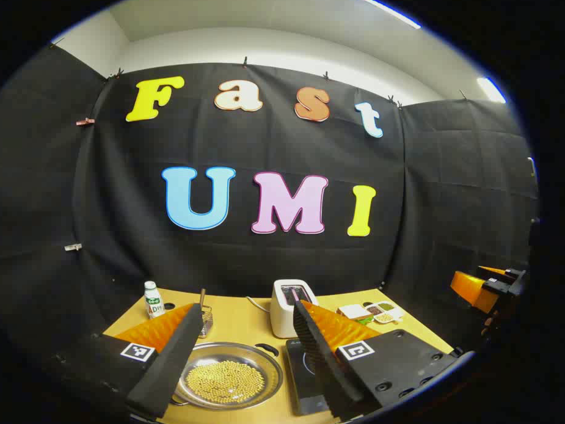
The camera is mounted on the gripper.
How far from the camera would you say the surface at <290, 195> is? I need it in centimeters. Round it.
91 cm
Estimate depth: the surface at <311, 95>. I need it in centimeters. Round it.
93 cm
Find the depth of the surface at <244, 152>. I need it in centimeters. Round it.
86 cm
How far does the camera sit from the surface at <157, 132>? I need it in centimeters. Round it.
76 cm
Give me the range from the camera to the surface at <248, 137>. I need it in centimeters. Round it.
86 cm
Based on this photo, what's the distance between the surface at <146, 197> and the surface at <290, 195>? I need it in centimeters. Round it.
68 cm
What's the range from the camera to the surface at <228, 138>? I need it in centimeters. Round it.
84 cm
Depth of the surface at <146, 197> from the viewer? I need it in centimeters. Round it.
76 cm
